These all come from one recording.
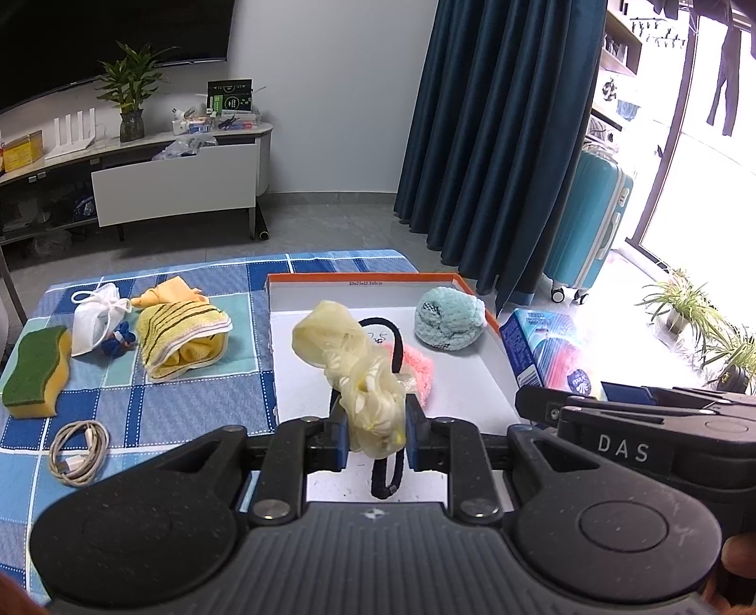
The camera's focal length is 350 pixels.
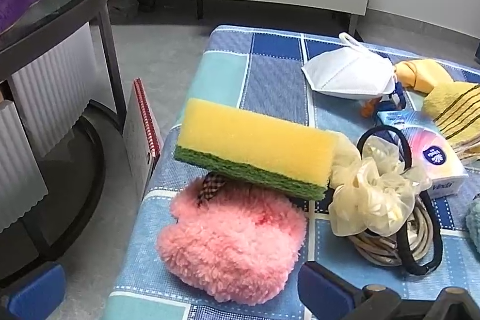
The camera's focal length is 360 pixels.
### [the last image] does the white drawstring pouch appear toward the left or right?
right

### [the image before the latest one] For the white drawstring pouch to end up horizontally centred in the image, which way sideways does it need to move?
right

